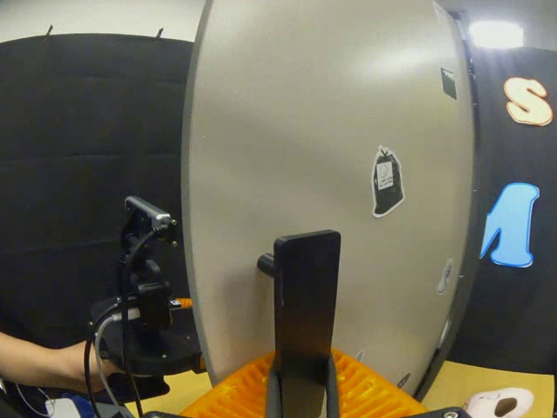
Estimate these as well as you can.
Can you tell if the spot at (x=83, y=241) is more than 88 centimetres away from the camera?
Nope
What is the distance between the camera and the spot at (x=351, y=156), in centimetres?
15.5 centimetres
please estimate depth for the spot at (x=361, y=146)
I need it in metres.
0.160 metres
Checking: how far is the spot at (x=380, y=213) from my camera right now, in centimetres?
18.0 centimetres
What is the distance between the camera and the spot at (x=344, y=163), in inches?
6.0 inches
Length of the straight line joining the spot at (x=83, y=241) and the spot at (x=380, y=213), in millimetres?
684 millimetres
